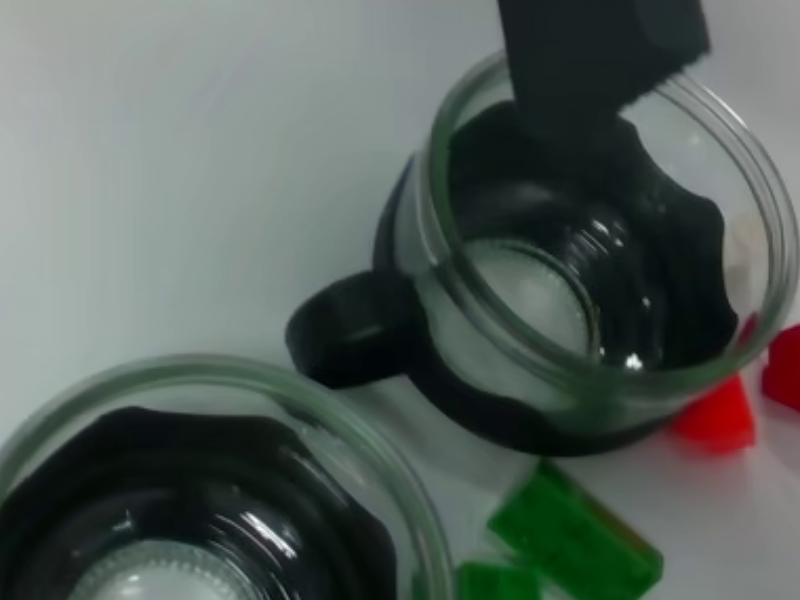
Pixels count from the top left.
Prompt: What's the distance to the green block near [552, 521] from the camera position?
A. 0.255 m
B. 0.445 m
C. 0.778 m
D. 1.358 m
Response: A.

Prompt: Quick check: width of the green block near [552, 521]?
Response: 0.018 m

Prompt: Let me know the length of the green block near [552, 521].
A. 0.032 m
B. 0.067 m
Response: A.

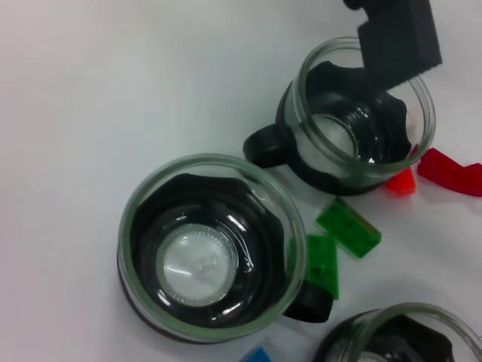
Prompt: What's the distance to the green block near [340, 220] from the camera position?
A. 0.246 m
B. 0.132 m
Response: A.

